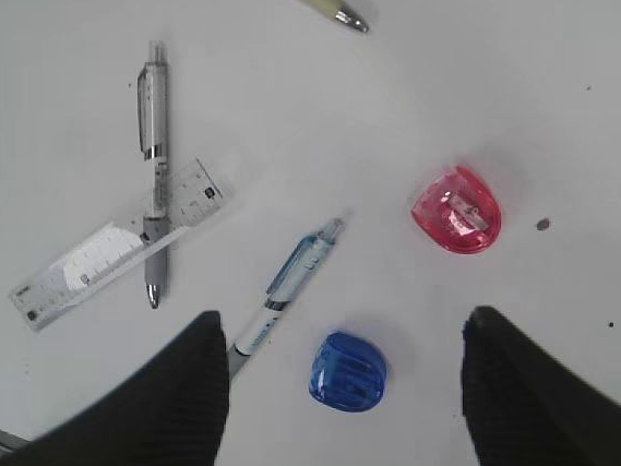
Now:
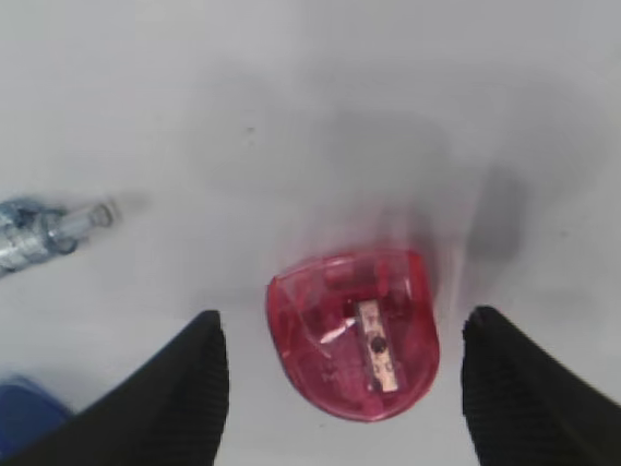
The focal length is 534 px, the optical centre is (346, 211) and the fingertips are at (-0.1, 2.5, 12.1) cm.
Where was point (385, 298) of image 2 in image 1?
[472, 183]
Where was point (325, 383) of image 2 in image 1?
[451, 235]
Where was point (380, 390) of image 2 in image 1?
[475, 230]
